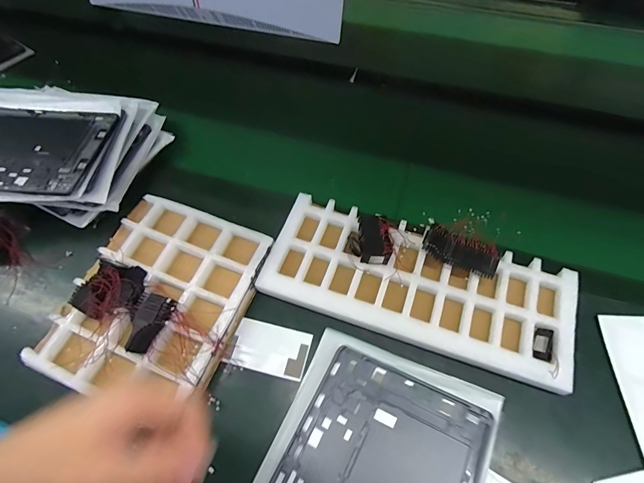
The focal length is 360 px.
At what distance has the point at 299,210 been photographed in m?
0.51

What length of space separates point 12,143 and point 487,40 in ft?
4.11

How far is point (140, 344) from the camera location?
409 mm

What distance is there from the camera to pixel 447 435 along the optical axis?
0.35 m

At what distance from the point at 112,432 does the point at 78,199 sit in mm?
356

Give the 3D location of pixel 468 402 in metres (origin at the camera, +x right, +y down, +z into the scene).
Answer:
(0.145, 0.158, 0.359)

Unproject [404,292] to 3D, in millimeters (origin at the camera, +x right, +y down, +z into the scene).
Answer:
(103, 64, 458)

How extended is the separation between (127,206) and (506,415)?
0.56 m

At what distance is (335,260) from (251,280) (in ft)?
0.36

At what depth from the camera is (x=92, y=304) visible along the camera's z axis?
1.365 feet

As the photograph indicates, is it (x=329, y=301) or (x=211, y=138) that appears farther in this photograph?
(x=211, y=138)

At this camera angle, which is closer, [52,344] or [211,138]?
[52,344]

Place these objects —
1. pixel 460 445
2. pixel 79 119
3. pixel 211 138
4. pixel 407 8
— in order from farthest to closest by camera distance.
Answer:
pixel 407 8
pixel 211 138
pixel 79 119
pixel 460 445

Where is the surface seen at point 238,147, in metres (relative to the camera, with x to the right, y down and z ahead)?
(-0.144, -0.163, 0.632)

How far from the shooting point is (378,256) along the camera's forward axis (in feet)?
1.49

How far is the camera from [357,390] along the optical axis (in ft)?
1.27

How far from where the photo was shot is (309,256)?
478 mm

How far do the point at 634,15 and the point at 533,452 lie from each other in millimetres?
941

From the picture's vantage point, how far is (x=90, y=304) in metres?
0.42

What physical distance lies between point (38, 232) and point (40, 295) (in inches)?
3.97

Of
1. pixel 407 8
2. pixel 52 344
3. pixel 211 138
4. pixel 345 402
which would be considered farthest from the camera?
pixel 407 8

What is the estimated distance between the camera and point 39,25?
851 millimetres
